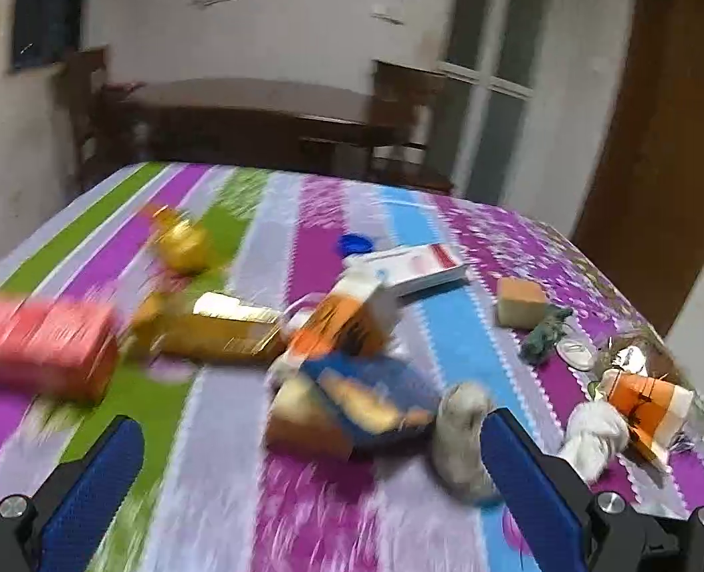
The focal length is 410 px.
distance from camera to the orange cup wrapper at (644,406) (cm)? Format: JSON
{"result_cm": 26.3}

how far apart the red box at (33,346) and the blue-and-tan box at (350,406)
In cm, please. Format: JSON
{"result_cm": 19.0}

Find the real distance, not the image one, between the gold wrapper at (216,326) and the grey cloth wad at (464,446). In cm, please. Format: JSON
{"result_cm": 17.0}

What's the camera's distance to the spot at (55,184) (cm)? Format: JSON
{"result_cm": 156.8}

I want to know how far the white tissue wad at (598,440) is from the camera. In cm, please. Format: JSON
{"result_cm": 21.4}

